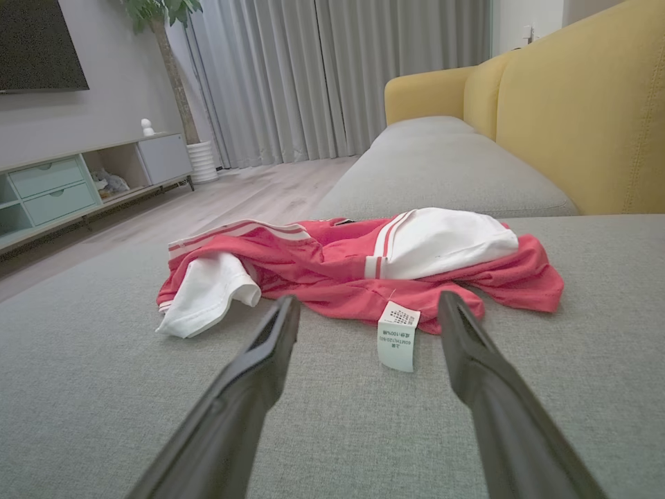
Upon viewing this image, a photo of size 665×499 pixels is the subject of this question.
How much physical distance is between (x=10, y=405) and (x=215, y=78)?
13.818 feet

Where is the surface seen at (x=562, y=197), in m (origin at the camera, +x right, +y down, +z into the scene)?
(0.443, -0.101, 0.626)

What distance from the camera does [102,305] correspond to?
0.396m

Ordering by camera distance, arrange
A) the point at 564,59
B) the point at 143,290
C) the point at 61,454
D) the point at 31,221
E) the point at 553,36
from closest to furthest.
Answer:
the point at 61,454, the point at 143,290, the point at 564,59, the point at 553,36, the point at 31,221

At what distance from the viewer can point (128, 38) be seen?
3.019m

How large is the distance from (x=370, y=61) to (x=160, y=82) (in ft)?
6.495

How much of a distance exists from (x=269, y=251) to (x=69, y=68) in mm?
2913

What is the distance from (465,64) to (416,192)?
10.790 ft

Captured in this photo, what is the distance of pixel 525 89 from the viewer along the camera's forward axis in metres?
1.039

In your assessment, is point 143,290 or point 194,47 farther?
point 194,47

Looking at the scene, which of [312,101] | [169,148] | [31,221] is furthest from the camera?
[312,101]

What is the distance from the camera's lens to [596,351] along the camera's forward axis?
0.670 ft

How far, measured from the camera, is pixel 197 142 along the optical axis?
351.5 cm

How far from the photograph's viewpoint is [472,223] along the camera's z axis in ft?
0.987

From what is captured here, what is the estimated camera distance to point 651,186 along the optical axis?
0.497m

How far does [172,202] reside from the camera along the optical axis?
2.909 meters

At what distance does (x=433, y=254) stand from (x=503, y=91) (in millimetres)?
1388

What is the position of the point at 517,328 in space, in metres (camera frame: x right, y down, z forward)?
(0.135, 0.057, 0.234)

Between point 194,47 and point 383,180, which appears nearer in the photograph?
point 383,180

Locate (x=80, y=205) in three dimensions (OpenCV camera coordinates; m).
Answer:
(-1.505, -0.259, 2.175)

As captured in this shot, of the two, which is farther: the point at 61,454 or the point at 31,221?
the point at 31,221

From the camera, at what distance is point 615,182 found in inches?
21.19

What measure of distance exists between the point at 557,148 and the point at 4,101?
2.823 m
